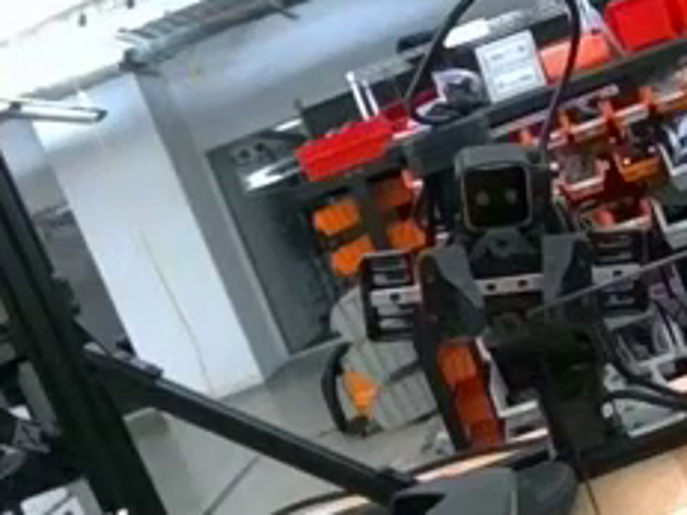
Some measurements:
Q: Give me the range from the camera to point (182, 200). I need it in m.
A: about 5.35 m
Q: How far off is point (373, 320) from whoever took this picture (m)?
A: about 0.63 m
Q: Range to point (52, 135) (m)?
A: about 5.50 m
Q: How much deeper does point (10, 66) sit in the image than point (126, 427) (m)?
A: about 4.64 m
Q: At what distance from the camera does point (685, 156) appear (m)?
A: about 2.12 m
